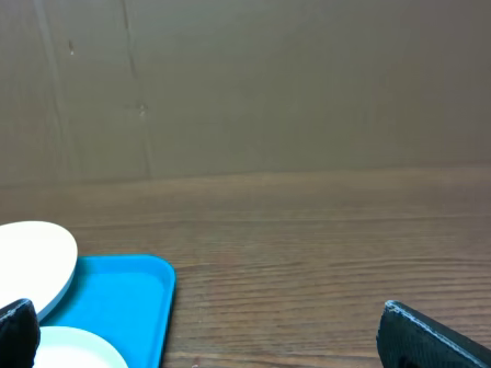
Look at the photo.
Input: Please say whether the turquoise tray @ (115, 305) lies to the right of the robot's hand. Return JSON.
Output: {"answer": false}
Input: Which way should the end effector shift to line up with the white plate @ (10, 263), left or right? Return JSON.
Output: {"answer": "left"}
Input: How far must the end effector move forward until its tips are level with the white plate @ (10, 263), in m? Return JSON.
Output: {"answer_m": 0.275}
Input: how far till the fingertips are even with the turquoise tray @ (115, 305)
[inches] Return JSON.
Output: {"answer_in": 8.1}
